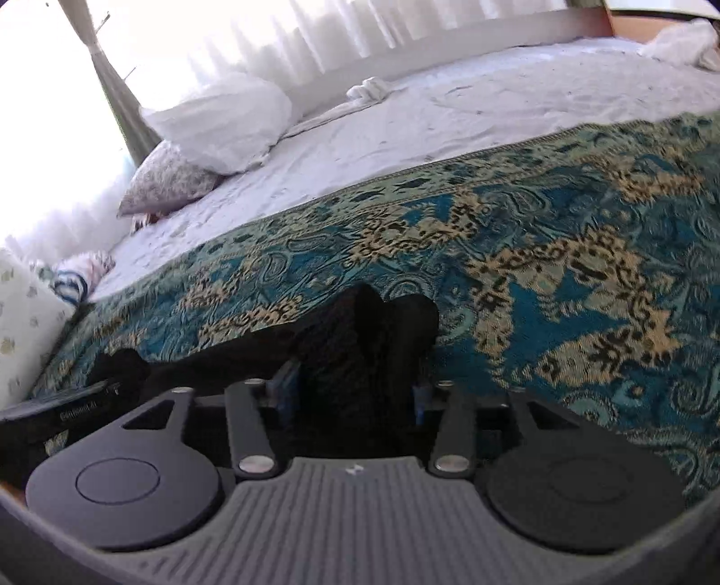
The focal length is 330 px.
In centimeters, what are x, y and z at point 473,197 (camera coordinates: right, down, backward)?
(10.1, -7.6, -27.4)

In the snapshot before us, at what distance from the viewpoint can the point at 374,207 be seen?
1.075ft

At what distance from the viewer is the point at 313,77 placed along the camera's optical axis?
1.258 meters

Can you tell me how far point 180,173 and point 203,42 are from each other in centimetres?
86.2

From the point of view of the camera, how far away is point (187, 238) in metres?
0.596

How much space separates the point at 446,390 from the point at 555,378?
7.3 centimetres

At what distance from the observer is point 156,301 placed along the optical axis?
39.8cm

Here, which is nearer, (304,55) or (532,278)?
(532,278)

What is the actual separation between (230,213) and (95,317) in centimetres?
36.1

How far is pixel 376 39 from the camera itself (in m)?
1.122

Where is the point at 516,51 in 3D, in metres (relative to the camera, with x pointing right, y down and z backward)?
(0.584, -0.853, -0.906)

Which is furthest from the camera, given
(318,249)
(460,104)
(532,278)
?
(460,104)

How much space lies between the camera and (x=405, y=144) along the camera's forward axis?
0.465 meters

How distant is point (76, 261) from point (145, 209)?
31.2 cm

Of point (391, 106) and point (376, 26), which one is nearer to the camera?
point (391, 106)

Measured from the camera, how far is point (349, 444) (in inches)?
4.66

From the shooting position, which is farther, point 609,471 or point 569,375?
point 569,375

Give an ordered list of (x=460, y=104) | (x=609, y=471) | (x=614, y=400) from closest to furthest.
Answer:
(x=609, y=471) → (x=614, y=400) → (x=460, y=104)

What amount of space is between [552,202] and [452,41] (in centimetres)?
129.7

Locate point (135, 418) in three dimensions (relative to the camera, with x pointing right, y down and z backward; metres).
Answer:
(-0.056, 0.034, -0.066)

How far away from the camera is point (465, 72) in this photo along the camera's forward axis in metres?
0.821

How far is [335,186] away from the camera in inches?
16.62

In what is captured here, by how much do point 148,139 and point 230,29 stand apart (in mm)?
691
